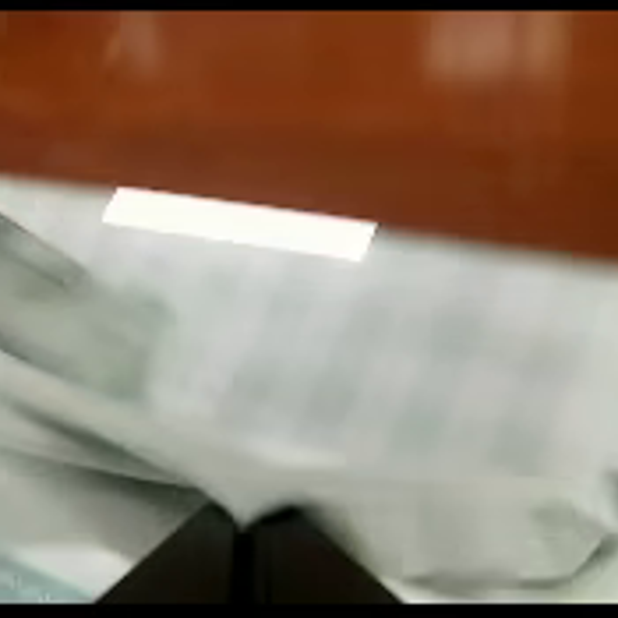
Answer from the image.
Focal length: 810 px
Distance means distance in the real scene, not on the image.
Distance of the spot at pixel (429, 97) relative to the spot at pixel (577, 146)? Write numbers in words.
One hundred thirteen millimetres.

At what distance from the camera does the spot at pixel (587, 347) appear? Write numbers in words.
Six hundred one millimetres.

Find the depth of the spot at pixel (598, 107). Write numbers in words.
Six hundred two millimetres.

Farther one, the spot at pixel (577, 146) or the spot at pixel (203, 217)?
The spot at pixel (203, 217).

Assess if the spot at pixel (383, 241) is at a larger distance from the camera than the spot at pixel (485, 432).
Yep.

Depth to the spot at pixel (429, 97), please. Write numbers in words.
Six hundred thirty-one millimetres.

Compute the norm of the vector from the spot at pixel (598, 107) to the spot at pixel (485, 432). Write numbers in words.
Two hundred forty-three millimetres.

